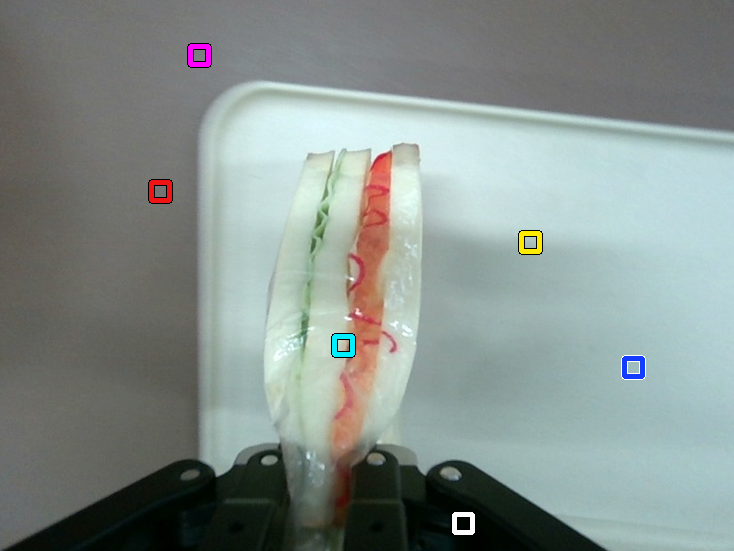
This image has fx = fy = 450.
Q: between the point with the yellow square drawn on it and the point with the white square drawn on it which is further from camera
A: Seen from the camera, of the point with the yellow square drawn on it and the point with the white square drawn on it the further one is the point with the yellow square drawn on it.
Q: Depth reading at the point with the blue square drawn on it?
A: The point with the blue square drawn on it is at a depth of 26.6 cm.
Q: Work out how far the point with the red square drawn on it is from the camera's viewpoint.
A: The camera sees the point with the red square drawn on it at a depth of 25.4 cm.
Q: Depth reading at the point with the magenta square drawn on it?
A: Measured from the camera, the point with the magenta square drawn on it is 23.5 cm away.
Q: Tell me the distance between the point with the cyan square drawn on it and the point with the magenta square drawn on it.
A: Taking depth into account, the point with the cyan square drawn on it and the point with the magenta square drawn on it are 19.0 cm apart.
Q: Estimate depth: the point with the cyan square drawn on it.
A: Looking through the camera, the point with the cyan square drawn on it is about 12.8 cm away.
